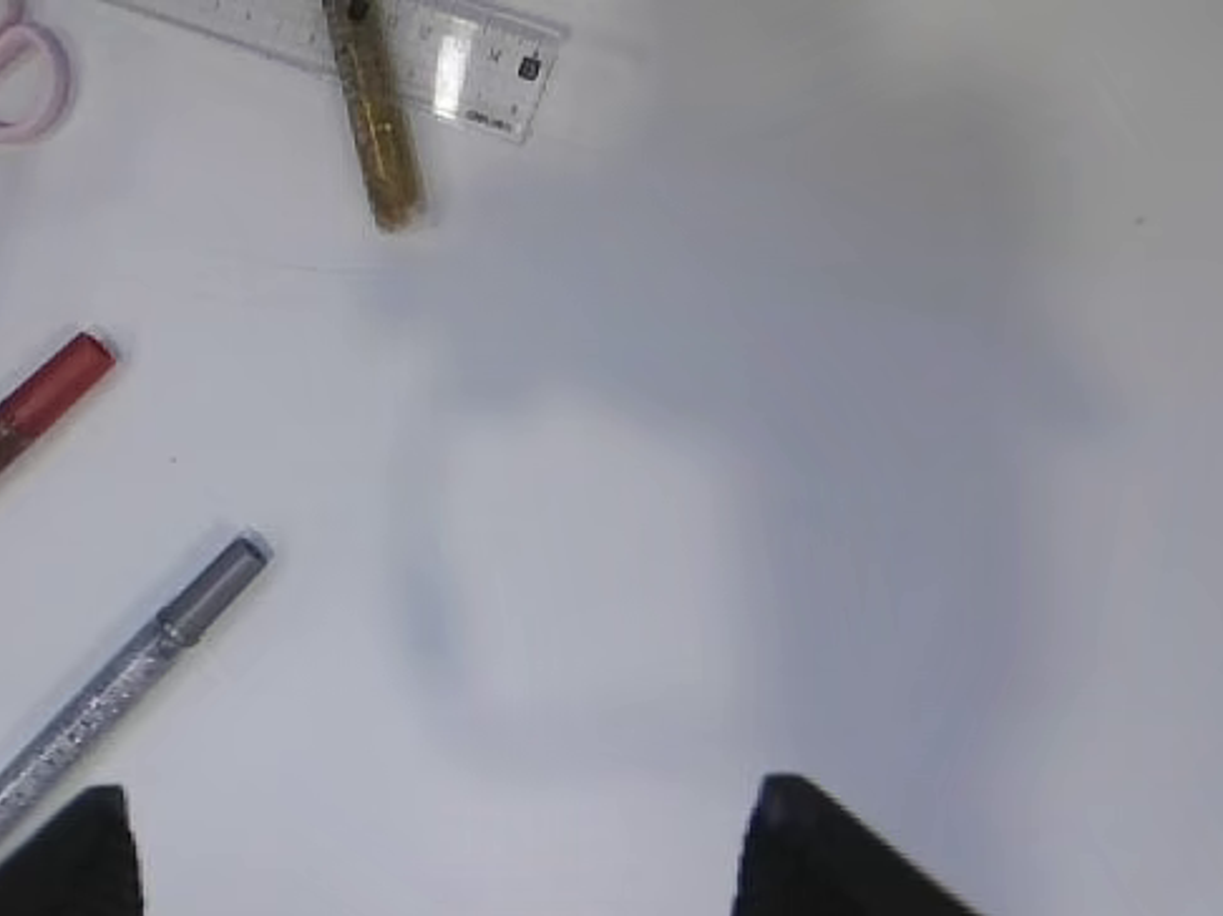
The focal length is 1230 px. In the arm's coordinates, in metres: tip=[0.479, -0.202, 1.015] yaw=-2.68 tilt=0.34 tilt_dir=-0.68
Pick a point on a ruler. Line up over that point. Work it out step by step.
Ruler: at (474, 61)
Going straight down, the gripper lands at: (537, 554)
Error right in the picture ≈ -0.018 m
Error up in the picture ≈ 0.133 m
Picture right, in the arm's axes = (cos(yaw), sin(yaw)) = (cos(-2.68), sin(-2.68)) = (-0.895, -0.445)
Picture up, in the arm's axes = (-sin(yaw), cos(yaw)) = (0.445, -0.895)
Move = error right · picture right + error up · picture up = -0.018 · (-0.895, -0.445) + 0.133 · (0.445, -0.895) = (0.075, -0.111) m
Goal = tip + move = (0.479, -0.202) + (0.075, -0.111) = (0.554, -0.313) m
Distance to move = √(0.075² + (-0.111)²) = 0.134 m
Lined up to begin with (within 0.02 m)? 0.134 ≥ 0.02, so no
